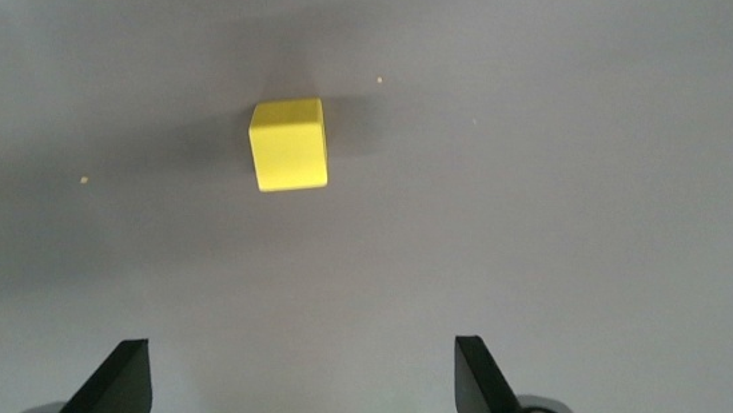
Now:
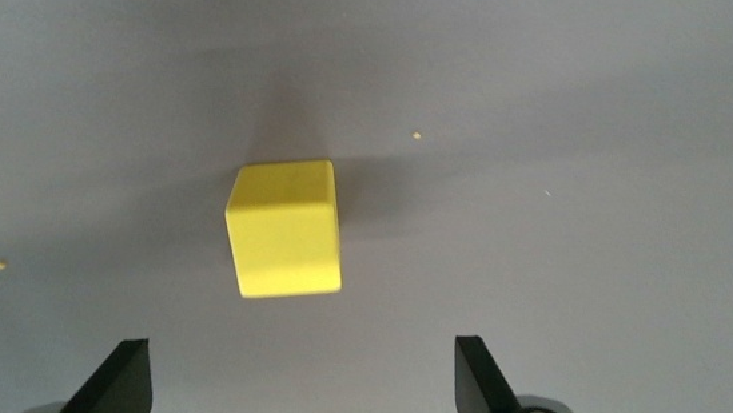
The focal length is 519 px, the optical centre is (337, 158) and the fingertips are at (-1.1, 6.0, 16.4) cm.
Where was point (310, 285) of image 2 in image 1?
[307, 182]
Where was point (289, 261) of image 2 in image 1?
[292, 164]
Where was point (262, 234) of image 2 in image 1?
[274, 145]
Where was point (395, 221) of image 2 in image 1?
[367, 142]
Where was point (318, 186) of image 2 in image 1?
[311, 112]
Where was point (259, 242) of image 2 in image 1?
[272, 151]
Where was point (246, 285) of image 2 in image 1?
[263, 182]
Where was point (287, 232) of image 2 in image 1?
[291, 144]
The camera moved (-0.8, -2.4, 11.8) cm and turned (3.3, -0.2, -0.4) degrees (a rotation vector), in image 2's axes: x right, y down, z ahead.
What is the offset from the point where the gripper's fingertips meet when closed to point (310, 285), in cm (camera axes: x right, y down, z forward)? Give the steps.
Match in image 1: (307, 182)
Lens distortion: small
Without the rotation = (307, 182) rotated by (-3.3, 0.2, 0.4) degrees = (308, 212)
Parallax in y = 212 - 285 = -73 px
Pixels from centre = 212 - 158 = 54 px
Depth = (focal length · move down - pixels from centre · move ahead) / parallax = (519 · (-2.4) - 54 · 11.8) / (-73) = (-1245.6 - 637.2) / (-73) = -1882.8 / (-73) = 25.8 cm
Right of the camera = (x - centre x) · depth / focal length = (310 - 337) · 25.8 / 519 = -1.3 cm
Down from the camera = (y - centre y) · depth / focal length = (285 - 158) · 25.8 / 519 = 6.3 cm
Offset = (right, down, depth) - fingertips = (-1.3, 6.3, 25.8) - (-1.1, 6.0, 16.4) = (-0.2, 0.3, 9.4) cm
Between the fingers? no
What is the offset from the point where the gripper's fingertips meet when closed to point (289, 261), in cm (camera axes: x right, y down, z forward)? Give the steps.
Match in image 1: (292, 164)
Lens distortion: small
Without the rotation = (292, 164) rotated by (-3.3, 0.2, 0.4) degrees = (294, 194)
Parallax in y = 194 - 261 = -67 px
Pixels from centre = 194 - 158 = 36 px
Depth = (focal length · move down - pixels from centre · move ahead) / parallax = (519 · (-2.4) - 36 · 11.8) / (-67) = (-1245.6 - 424.8) / (-67) = -1670.4 / (-67) = 24.9 cm
Right of the camera = (x - centre x) · depth / focal length = (289 - 337) · 24.9 / 519 = -2.3 cm
Down from the camera = (y - centre y) · depth / focal length = (261 - 158) · 24.9 / 519 = 4.9 cm
Offset = (right, down, depth) - fingertips = (-2.3, 4.9, 24.9) - (-1.1, 6.0, 16.4) = (-1.2, -1.1, 8.5) cm
Between the fingers? no
